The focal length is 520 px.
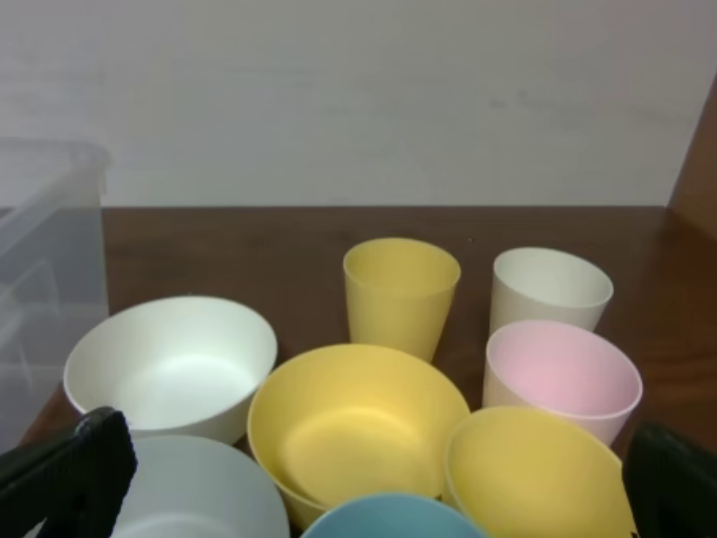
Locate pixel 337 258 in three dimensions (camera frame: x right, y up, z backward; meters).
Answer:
(-0.020, 0.010, -0.521)

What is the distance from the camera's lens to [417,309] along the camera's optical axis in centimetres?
31.9

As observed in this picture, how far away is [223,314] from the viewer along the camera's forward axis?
0.36 m

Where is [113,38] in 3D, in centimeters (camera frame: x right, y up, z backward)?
(-24.3, 22.8, -51.3)

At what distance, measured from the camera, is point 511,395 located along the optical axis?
245mm

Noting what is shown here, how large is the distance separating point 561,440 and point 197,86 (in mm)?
491

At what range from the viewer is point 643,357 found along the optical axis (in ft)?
1.34

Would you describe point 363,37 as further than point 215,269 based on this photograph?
Yes

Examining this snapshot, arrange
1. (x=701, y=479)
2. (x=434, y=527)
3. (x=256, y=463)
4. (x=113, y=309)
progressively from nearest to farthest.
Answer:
(x=701, y=479)
(x=434, y=527)
(x=256, y=463)
(x=113, y=309)

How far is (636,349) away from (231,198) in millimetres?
450

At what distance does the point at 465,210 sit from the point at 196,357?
40.1cm

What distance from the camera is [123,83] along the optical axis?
53.5cm

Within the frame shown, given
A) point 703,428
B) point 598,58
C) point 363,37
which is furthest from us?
point 598,58

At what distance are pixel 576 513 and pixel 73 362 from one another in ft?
0.89

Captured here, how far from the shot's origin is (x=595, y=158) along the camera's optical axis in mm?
653

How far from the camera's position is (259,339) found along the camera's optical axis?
0.34 m

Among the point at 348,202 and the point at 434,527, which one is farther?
the point at 348,202

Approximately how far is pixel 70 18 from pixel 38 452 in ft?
1.80

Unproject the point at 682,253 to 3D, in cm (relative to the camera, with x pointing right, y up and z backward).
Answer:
(37.0, 1.7, -57.5)

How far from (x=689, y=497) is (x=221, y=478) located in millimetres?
224

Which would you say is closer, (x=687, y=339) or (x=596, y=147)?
(x=687, y=339)

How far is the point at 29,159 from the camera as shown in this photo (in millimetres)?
349

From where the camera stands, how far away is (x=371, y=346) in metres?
0.32
